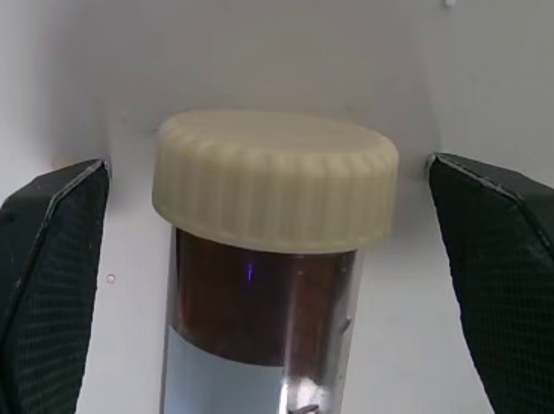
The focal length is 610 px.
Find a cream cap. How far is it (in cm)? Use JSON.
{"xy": [273, 181], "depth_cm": 7.4}
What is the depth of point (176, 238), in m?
0.087
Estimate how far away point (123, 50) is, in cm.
9.9
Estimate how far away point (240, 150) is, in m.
0.076
